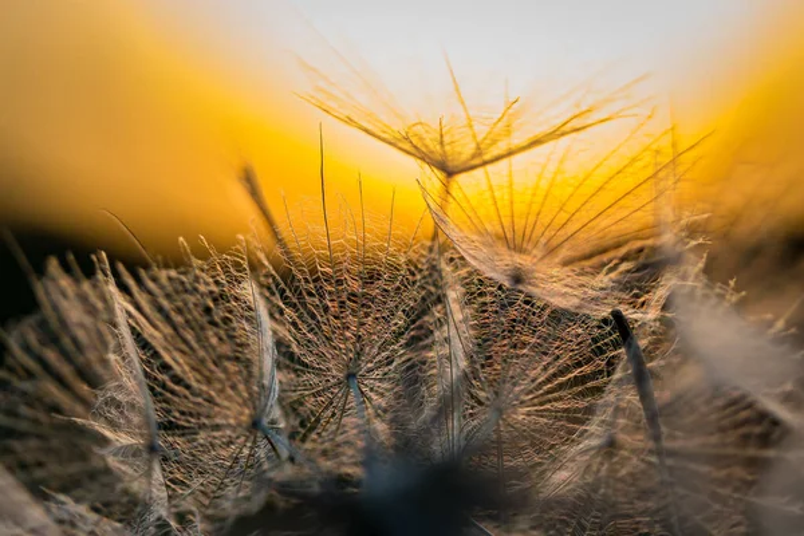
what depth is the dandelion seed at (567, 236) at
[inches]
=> 3.7
